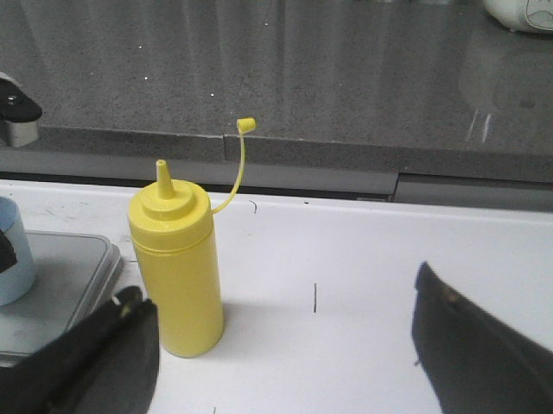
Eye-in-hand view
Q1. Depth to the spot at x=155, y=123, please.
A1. 0.544 meters

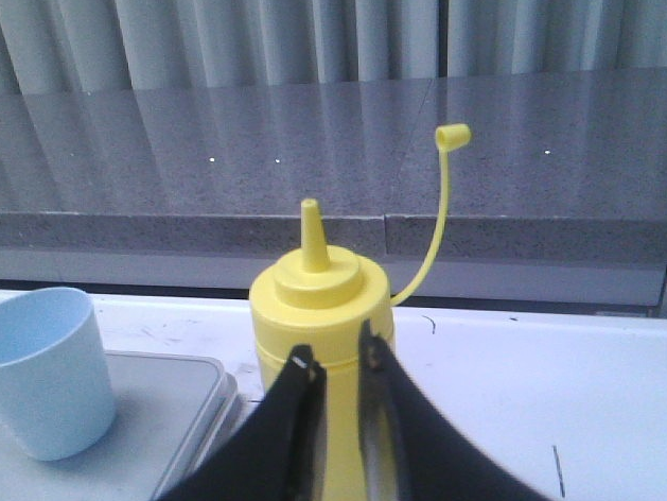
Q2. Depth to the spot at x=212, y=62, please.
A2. 1.070 meters

